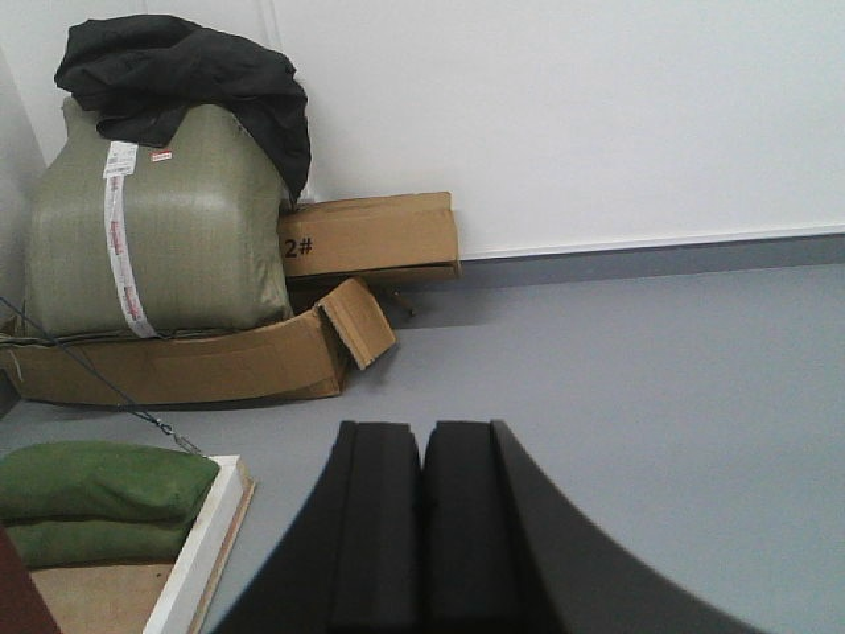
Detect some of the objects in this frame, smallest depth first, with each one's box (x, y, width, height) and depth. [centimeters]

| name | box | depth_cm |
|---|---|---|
| white wooden tray | [32, 456, 223, 178] | 107.7 |
| green folded cloth | [0, 441, 219, 82] | 121.2 |
| green folded cloth | [5, 519, 186, 49] | 123.8 |
| large green bag | [26, 98, 264, 237] | 151.7 |
| black cloth | [55, 15, 255, 186] | 157.1 |
| brown cardboard box | [0, 279, 396, 126] | 160.2 |
| brown cardboard box | [277, 193, 182, 94] | 176.8 |

